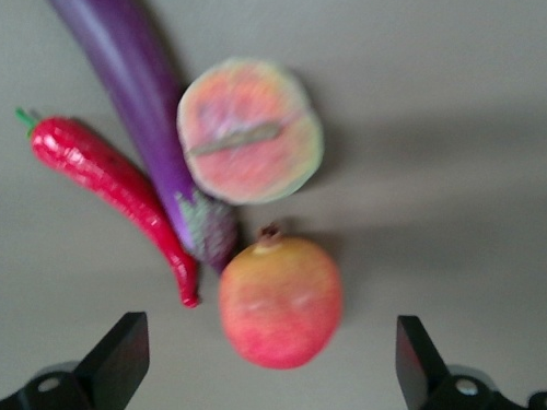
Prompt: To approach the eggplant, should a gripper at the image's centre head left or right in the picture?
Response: left

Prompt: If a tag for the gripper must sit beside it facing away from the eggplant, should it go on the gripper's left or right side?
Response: right

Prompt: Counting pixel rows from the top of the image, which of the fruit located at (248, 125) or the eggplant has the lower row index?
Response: the eggplant

